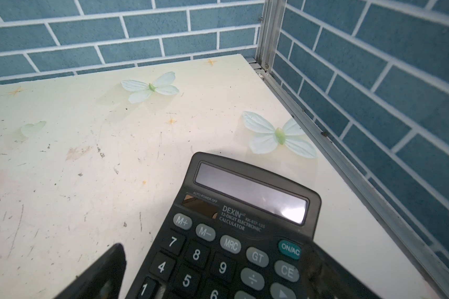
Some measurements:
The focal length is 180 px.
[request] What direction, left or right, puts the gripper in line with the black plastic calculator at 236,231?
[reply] Right
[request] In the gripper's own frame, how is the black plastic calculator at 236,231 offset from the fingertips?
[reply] Right: 2.3 cm, then down: 3.5 cm, then forward: 4.0 cm
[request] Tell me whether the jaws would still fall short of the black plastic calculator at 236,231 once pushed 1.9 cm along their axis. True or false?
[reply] True
